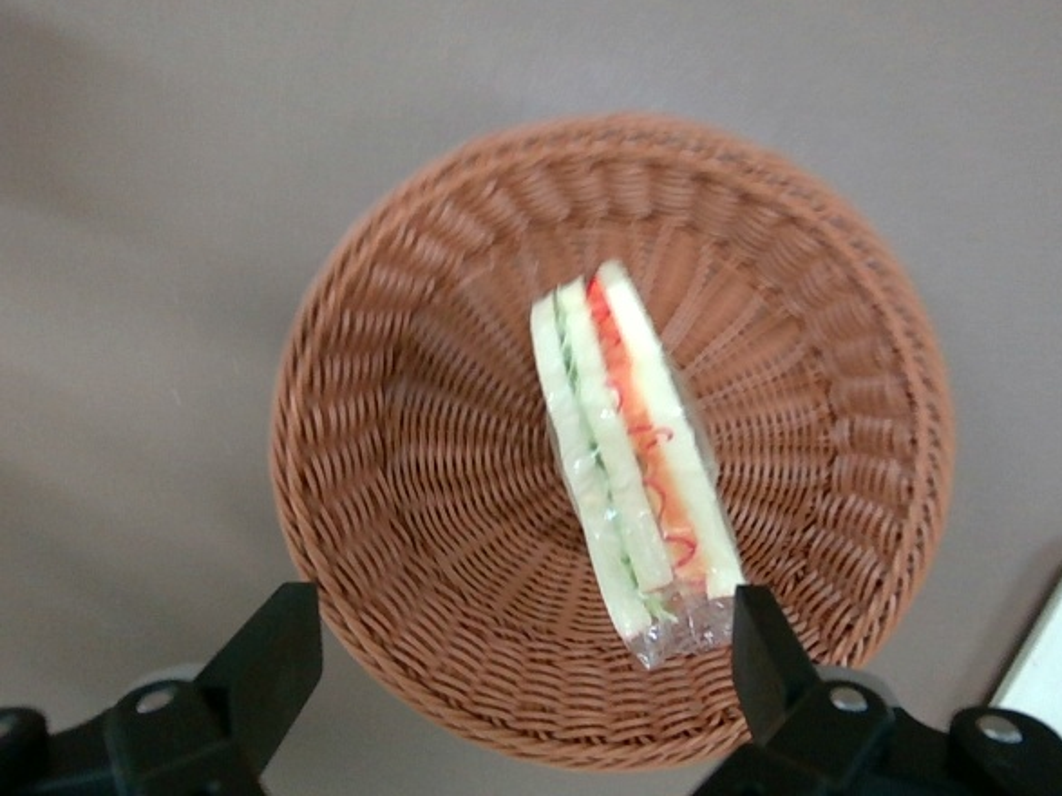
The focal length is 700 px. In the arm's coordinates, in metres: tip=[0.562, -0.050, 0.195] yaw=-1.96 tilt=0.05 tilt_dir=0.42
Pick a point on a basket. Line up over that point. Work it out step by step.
Basket: pixel (397, 471)
Where the gripper would land: (558, 477)
Error right in the image ≈ -0.087 m
Error up in the image ≈ -0.023 m
Image right, in the arm's axes = (cos(yaw), sin(yaw)) = (cos(-1.96), sin(-1.96)) = (-0.379, -0.925)
Image up, in the arm's axes = (-sin(yaw), cos(yaw)) = (0.925, -0.379)
Move = error right × image right + error up × image up = -0.087 × (-0.379, -0.925) + (-0.023) × (0.925, -0.379) = (0.012, 0.089) m
Target = tip + move = (0.562, -0.050) + (0.012, 0.089) = (0.574, 0.039) m
Length of the move = √(0.012² + 0.089²) = 0.090 m
Lined up before the move (within 0.02 m)? 0.090 ≥ 0.02, so no
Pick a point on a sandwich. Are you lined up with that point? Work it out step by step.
Sandwich: pixel (626, 453)
Where the gripper would land: (558, 477)
Error right in the image ≈ 0.025 m
Error up in the image ≈ 0.009 m
Image right, in the arm's axes = (cos(yaw), sin(yaw)) = (cos(-1.96), sin(-1.96)) = (-0.379, -0.925)
Image up, in the arm's axes = (-sin(yaw), cos(yaw)) = (0.925, -0.379)
Move = error right × image right + error up × image up = 0.025 × (-0.379, -0.925) + 0.009 × (0.925, -0.379) = (-0.001, -0.027) m
Target = tip + move = (0.562, -0.050) + (-0.001, -0.027) = (0.561, -0.077) m
Length of the move = √((-0.001)² + (-0.027)²) = 0.027 m
Lined up (within 0.02 m)? 0.027 ≥ 0.02, so no
